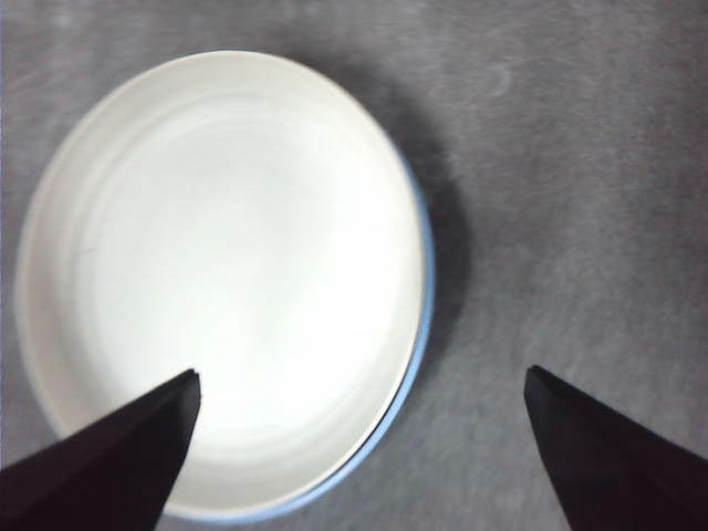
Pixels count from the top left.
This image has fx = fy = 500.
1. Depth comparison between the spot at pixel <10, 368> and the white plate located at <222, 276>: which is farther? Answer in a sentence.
Of the spot at pixel <10, 368> and the white plate located at <222, 276>, the one with the larger depth is the spot at pixel <10, 368>.
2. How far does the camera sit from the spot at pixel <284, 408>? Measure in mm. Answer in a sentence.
The z-distance from the camera to the spot at pixel <284, 408> is 232 mm.
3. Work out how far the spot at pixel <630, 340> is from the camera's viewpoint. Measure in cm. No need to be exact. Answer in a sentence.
The range from the camera to the spot at pixel <630, 340> is 19 cm.
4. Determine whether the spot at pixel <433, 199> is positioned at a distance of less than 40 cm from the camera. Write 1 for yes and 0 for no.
1
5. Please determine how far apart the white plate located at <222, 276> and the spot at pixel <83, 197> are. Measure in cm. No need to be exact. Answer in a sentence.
The distance separating the white plate located at <222, 276> and the spot at pixel <83, 197> is roughly 10 cm.
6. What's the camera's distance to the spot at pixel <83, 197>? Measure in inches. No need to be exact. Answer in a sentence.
In this image, the depth of the spot at pixel <83, 197> is roughly 11 in.
